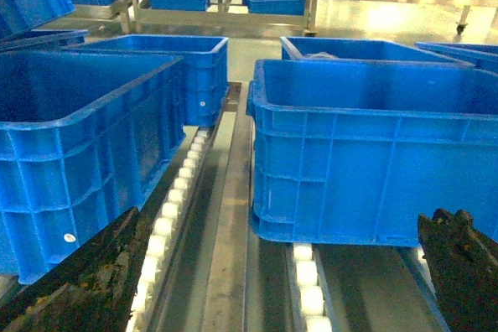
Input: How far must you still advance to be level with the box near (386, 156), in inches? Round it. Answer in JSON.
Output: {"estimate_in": 8}
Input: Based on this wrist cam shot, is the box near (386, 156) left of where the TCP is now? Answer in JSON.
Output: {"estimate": false}
